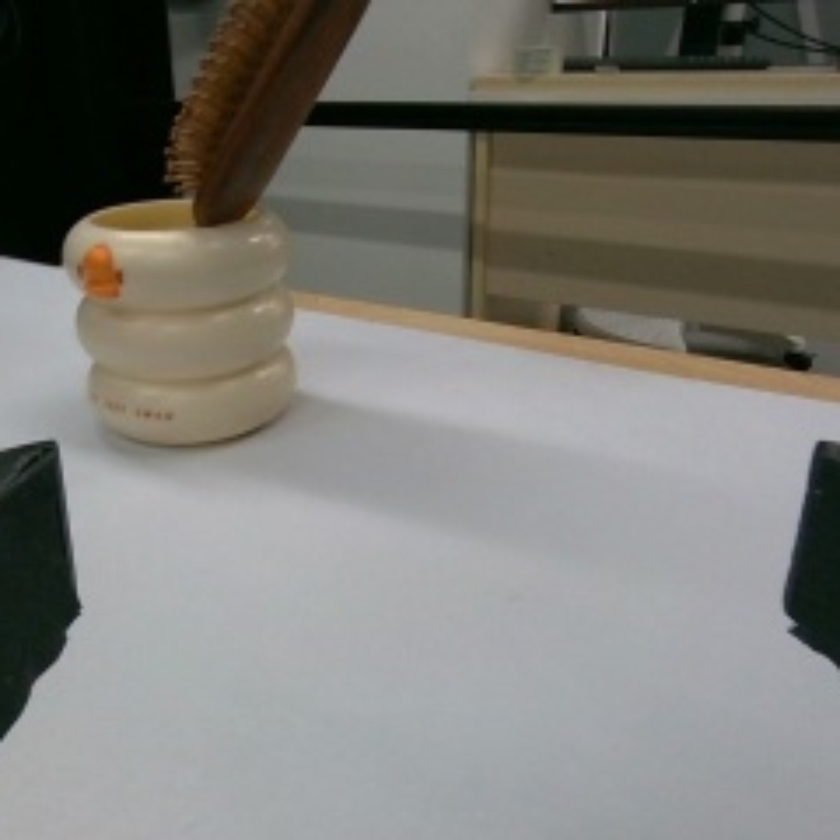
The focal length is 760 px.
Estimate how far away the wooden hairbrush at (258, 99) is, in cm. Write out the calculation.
Physical span ≈ 4.5 cm
Edges: (200, 68), (301, 123)
Span in the image = sqrt((301 - 200)^2 + (123 - 68)^2) = 115 px
Distance = focal length * physical span / span in the image = 760 * 4.5 / 115 = 29.7 cm
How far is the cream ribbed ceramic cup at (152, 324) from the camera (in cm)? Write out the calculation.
Physical span ≈ 9.7 cm
Edges: (77, 331), (290, 312)
Span in the image = sqrt((290 - 77)^2 + (331 - 312)^2) = 214 px
Distance = focal length * physical span / span in the image = 760 * 9.7 / 214 = 34.4 cm
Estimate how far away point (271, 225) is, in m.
0.346
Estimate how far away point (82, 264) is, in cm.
31.8
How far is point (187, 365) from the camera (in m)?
0.333
